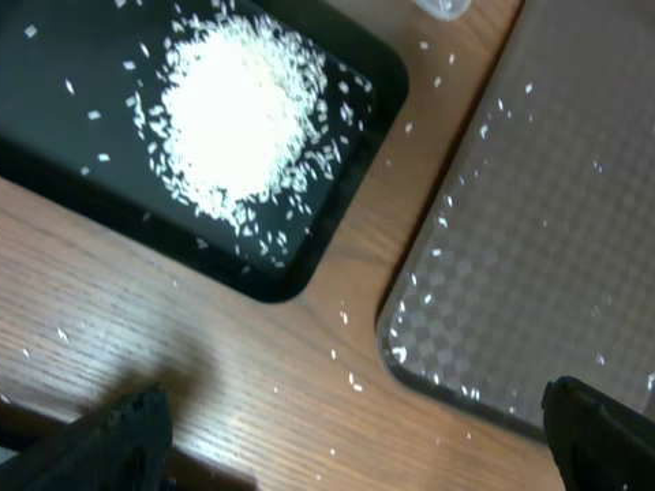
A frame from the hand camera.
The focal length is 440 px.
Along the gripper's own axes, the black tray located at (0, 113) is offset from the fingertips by 21.2 cm to the left, 2.8 cm up and 20.0 cm forward.
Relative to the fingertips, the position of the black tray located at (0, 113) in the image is higher.
